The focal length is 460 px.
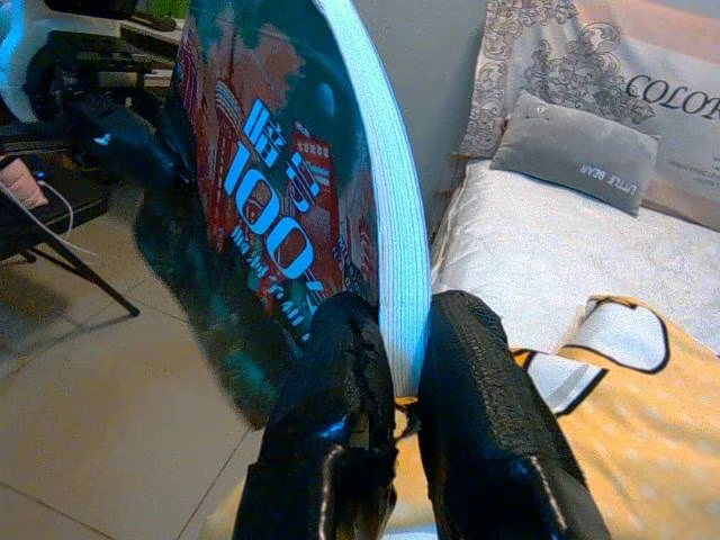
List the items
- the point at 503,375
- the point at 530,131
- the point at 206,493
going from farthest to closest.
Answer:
the point at 530,131 > the point at 206,493 > the point at 503,375

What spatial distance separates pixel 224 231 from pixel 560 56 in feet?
4.666

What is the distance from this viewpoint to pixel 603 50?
4.203 feet

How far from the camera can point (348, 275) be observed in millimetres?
111

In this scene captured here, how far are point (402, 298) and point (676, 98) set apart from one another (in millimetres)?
1497

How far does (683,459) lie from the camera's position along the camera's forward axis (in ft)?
1.250

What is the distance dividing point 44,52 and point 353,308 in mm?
210

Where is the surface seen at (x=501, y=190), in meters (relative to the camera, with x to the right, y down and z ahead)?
(0.350, -0.185, 1.136)

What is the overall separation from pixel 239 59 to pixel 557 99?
4.501ft

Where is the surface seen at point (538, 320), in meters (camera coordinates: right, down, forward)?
(0.268, 0.084, 0.688)

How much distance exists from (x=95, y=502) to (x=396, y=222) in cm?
104.4

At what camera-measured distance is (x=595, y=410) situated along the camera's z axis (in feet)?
1.367

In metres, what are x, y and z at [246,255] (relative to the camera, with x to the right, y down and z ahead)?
(-0.042, -0.003, 0.167)

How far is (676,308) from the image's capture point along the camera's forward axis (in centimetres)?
81.8

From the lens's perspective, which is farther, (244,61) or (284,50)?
(244,61)

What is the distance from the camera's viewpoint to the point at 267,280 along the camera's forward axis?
15.6 centimetres

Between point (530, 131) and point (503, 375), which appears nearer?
point (503, 375)

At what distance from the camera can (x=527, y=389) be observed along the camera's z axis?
66mm

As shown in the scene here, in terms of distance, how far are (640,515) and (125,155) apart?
42.5 cm

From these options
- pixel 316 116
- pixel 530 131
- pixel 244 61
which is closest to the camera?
pixel 316 116

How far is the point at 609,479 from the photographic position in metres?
0.360

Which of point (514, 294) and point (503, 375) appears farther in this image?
point (514, 294)

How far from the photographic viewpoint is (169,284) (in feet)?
0.775
